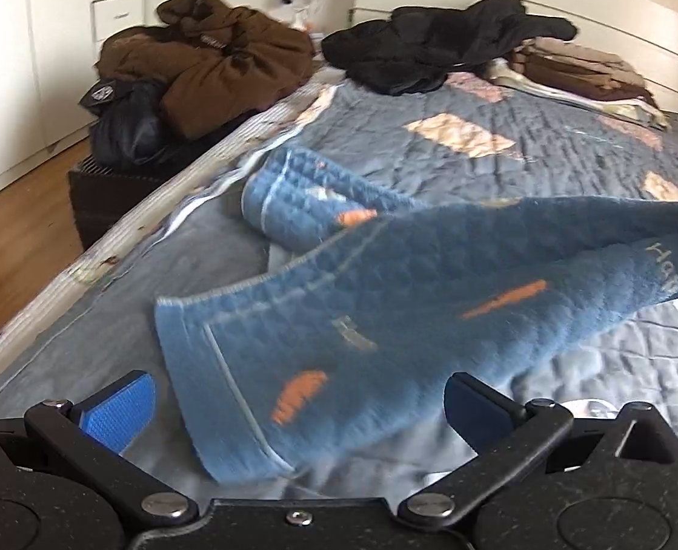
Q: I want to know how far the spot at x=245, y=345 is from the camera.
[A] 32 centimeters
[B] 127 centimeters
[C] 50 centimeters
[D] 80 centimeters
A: A
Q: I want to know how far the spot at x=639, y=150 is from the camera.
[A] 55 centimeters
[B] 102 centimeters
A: B
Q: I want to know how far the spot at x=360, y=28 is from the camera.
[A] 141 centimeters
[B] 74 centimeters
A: A
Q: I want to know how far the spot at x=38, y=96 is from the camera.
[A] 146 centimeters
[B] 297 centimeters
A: A
